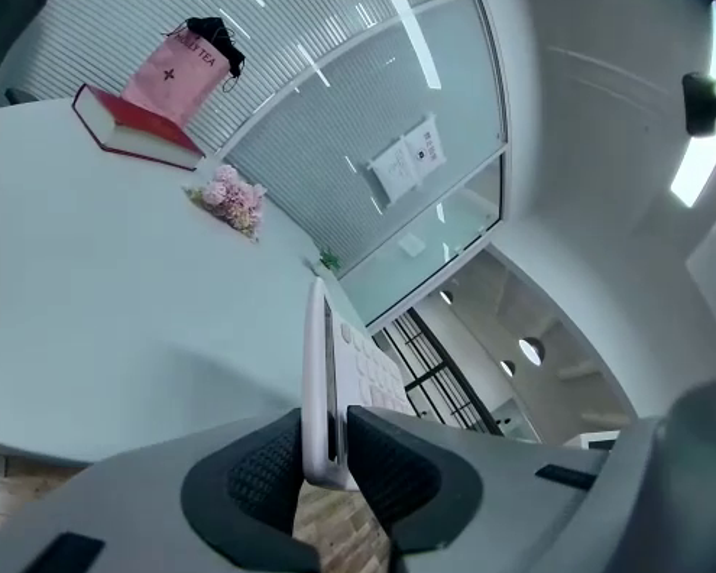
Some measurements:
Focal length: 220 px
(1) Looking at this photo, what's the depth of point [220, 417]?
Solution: 140 millimetres from the camera.
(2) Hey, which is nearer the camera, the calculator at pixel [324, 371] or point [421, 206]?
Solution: The calculator at pixel [324, 371] sits closer.
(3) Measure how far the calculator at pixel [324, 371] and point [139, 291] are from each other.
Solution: Estimated: 190 millimetres.
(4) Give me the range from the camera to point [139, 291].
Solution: Point [139, 291] sits about 142 millimetres away.
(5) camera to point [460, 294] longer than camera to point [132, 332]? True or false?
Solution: true
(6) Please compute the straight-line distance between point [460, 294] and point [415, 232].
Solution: Looks like 4371 millimetres.
